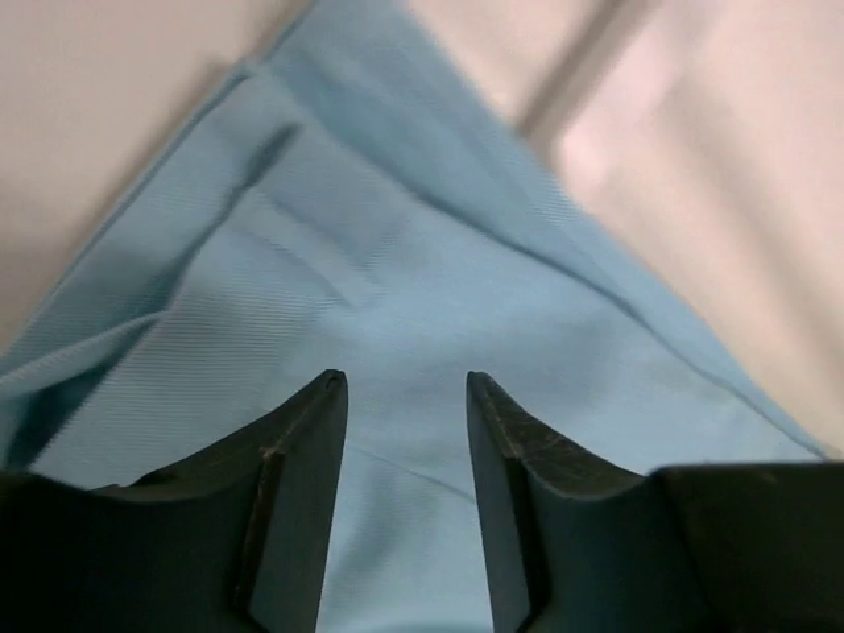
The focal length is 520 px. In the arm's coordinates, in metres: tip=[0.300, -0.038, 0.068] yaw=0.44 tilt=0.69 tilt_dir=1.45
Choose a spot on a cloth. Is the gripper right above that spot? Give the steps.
Cloth: pixel (340, 216)
Where the gripper would land: (357, 331)
Error right in the picture ≈ -0.004 m
Error up in the picture ≈ 0.043 m
Picture right, in the arm's axes = (cos(yaw), sin(yaw)) = (cos(0.44), sin(0.44)) = (0.905, 0.426)
Picture up, in the arm's axes = (-sin(yaw), cos(yaw)) = (-0.426, 0.905)
Move = error right · picture right + error up · picture up = -0.004 · (0.905, 0.426) + 0.043 · (-0.426, 0.905) = (-0.022, 0.037) m
New position = tip + move = (0.300, -0.038) + (-0.022, 0.037) = (0.278, -0.001) m
Distance to move = √((-0.022)² + 0.037²) = 0.043 m
Lined up (within 0.02 m)? 0.043 ≥ 0.02, so no
